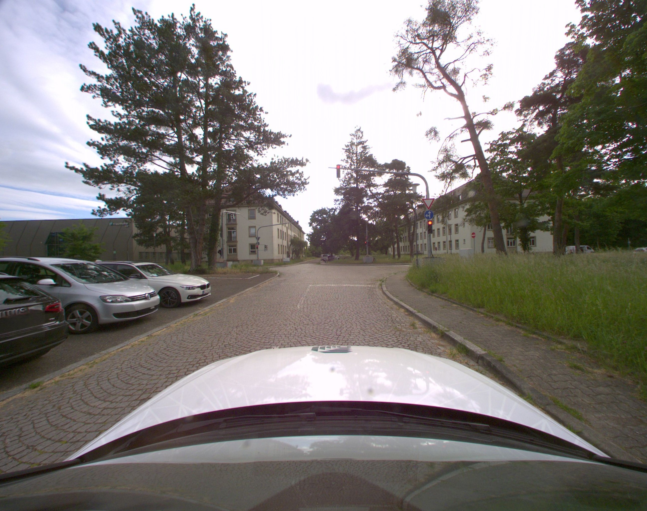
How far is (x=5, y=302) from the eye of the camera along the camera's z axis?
309 centimetres

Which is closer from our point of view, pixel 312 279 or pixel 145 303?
pixel 145 303

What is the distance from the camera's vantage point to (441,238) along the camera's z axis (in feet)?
202

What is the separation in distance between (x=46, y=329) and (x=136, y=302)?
7.78ft

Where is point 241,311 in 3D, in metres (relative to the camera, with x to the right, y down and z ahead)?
(-2.51, 1.64, 7.02)

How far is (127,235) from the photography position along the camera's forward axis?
48.8 m

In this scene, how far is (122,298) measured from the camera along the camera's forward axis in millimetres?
5484

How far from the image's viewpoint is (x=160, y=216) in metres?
15.7

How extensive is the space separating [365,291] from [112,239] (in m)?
59.4

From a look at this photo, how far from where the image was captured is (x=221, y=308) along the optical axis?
7785 millimetres

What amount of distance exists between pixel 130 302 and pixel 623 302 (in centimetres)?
888

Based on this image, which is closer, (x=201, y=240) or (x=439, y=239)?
(x=201, y=240)

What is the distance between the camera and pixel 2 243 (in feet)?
93.4

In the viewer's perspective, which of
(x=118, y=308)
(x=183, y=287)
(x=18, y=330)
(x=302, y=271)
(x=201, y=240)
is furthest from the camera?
(x=302, y=271)

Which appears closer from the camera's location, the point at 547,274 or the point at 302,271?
the point at 547,274

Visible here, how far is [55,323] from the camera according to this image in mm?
3536

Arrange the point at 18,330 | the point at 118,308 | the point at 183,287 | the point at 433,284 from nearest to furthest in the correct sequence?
the point at 18,330 → the point at 118,308 → the point at 183,287 → the point at 433,284

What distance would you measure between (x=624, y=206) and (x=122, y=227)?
68788mm

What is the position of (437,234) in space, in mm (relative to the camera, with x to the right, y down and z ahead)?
(28942, -4978, 63797)

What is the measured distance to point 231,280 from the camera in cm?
1617

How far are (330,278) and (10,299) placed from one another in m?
13.6

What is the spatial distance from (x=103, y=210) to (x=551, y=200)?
1463 inches

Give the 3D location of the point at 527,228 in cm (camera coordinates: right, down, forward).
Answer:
(2014, -254, 2440)
